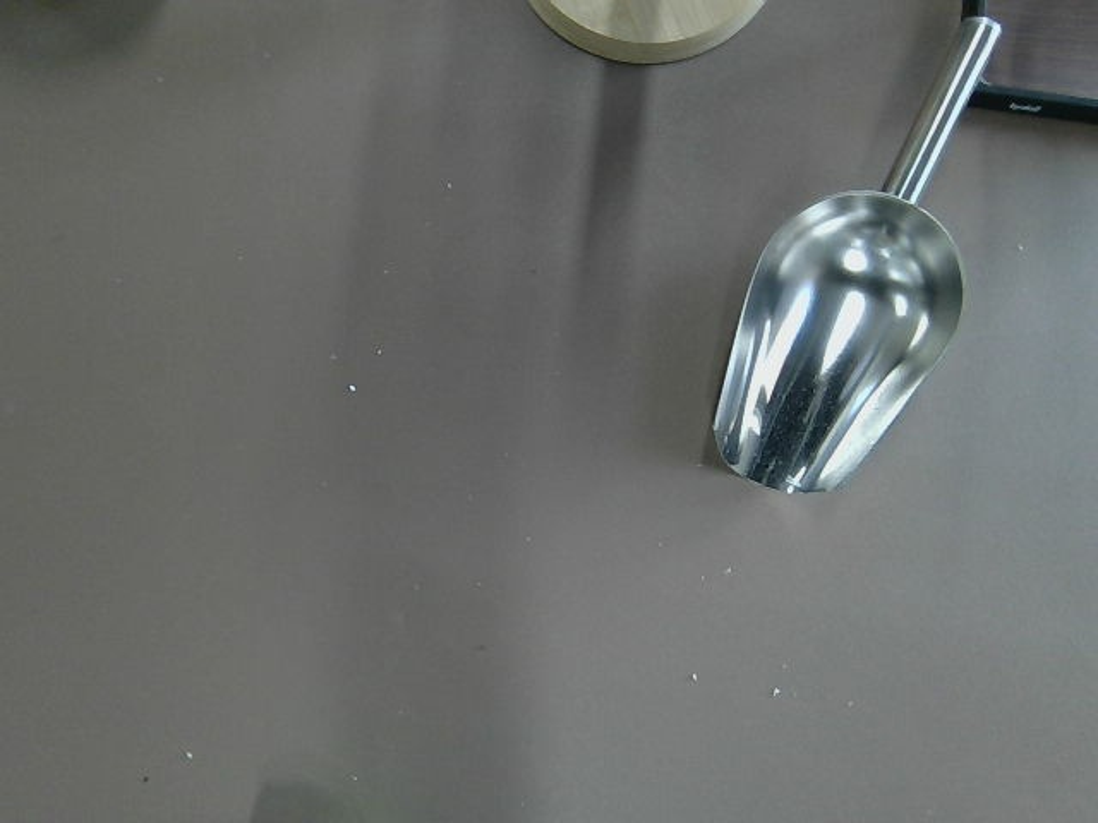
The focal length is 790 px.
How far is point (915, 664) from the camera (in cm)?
39.5
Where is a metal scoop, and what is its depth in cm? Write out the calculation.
Position in the image: (851, 309)
Edge pixels: (811, 207), (958, 314)
Apparent size = sqrt((958 - 811)**2 + (314 - 207)**2) = 182 px
True size ~ 8.6 cm
Depth = focal length * true size / apparent size = 790 * 8.6 / 182 = 37.3 cm
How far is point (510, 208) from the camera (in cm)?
41.9
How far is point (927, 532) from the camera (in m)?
0.401
